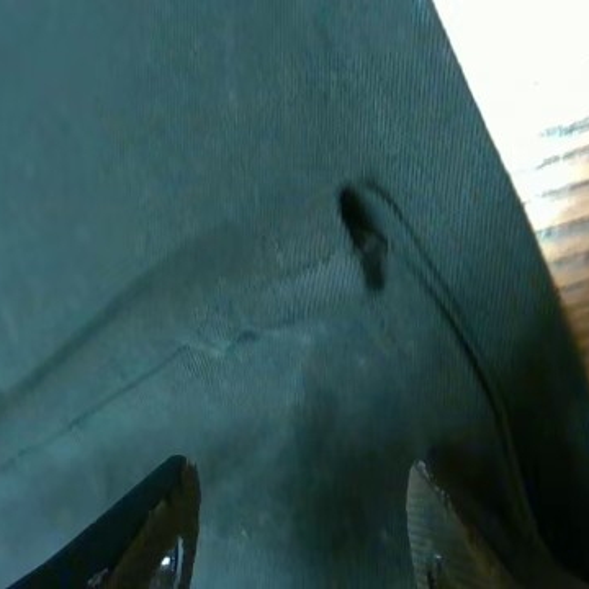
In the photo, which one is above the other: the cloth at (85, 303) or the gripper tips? the cloth at (85, 303)
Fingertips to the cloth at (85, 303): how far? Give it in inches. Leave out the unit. 4
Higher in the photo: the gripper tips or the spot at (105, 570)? the gripper tips
